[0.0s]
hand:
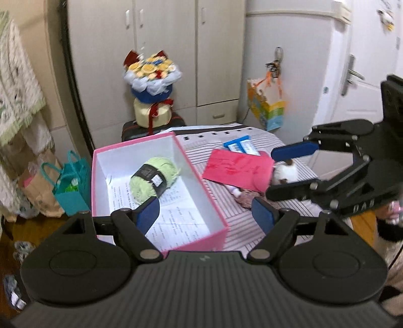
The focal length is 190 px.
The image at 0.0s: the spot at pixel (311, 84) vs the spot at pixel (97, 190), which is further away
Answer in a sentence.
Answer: The spot at pixel (311, 84), it's more distant.
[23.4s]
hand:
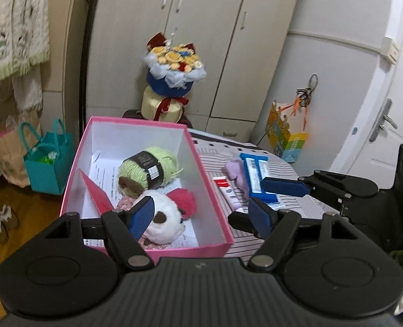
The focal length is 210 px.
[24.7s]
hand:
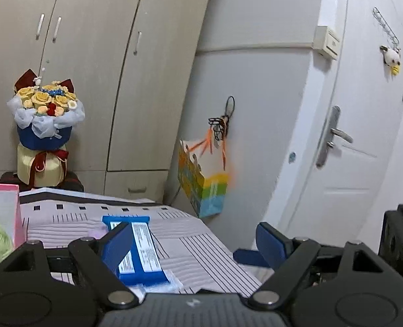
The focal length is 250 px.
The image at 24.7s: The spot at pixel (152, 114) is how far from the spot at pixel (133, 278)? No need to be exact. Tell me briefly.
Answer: 92 cm
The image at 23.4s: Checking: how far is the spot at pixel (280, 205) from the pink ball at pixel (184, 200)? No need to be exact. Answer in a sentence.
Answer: It comes to 24 cm.
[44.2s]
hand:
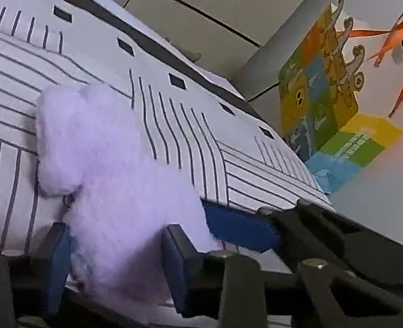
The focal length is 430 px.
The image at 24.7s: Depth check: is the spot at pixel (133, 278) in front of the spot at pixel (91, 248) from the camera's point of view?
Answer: no
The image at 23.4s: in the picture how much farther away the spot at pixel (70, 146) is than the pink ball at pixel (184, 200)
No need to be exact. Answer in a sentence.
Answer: Depth difference is 62 cm.
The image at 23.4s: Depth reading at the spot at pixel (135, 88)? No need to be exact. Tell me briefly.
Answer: 99 cm, roughly.
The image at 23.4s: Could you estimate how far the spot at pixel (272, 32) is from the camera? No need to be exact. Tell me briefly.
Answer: Around 99 cm.
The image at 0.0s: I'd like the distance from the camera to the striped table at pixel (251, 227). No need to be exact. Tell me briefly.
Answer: Around 38 cm.
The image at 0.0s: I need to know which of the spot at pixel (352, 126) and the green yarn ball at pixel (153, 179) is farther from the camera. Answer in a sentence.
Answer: The farther one is the green yarn ball at pixel (153, 179).
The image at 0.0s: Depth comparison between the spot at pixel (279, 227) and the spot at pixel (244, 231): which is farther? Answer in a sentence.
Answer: I think the spot at pixel (244, 231).
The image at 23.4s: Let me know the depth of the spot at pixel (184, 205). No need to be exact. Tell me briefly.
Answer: Estimated at 36 cm.
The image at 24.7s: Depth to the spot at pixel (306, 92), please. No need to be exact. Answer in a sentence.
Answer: The depth is 68 cm.
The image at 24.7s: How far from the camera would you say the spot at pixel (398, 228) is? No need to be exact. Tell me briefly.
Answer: Roughly 13 cm.
